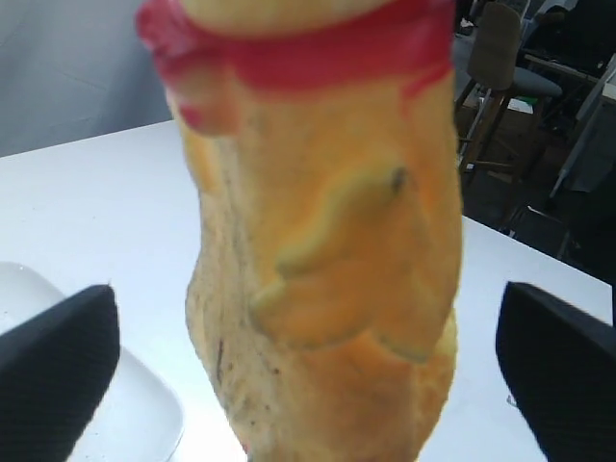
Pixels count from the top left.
What planar move lines the claw up with the plate at (x=116, y=415), no forward motion, in cm? Use signs: + is left and up.
13.1, -17.3
how much further does the gripper need to advance to be level with the plate at (x=116, y=415)
Report lengths in cm.
15.5
